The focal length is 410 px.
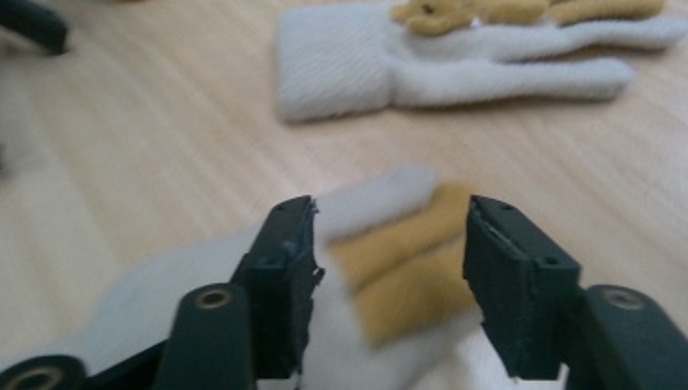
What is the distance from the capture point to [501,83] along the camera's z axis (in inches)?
7.39

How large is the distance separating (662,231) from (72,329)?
0.744 feet

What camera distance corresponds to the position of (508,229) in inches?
3.30

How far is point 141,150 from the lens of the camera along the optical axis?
0.661 ft

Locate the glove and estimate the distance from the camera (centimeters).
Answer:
(447,57), 19.8 centimeters

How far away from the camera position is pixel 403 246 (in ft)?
0.50

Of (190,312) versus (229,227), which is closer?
(190,312)

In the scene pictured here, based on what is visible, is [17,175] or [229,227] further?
[17,175]

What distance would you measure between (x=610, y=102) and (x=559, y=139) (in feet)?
0.12

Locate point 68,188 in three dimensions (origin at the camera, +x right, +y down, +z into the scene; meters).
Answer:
(-0.129, -0.003, 0.194)

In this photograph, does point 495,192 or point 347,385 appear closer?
point 347,385

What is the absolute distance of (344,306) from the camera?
0.475 feet

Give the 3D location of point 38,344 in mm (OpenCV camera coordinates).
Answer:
(-114, 56, 153)

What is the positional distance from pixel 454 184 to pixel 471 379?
76mm

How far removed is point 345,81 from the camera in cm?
18.8

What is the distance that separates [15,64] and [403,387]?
0.938 ft

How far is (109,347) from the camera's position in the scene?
0.451 feet

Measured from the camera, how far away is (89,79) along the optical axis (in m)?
0.24
